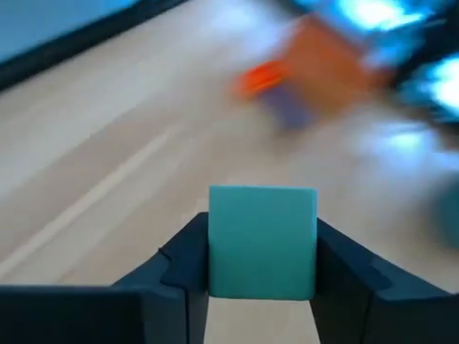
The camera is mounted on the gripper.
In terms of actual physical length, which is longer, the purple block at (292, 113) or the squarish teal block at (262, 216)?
the purple block
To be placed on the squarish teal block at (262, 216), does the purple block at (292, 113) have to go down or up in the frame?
down
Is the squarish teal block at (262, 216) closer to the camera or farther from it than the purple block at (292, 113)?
closer
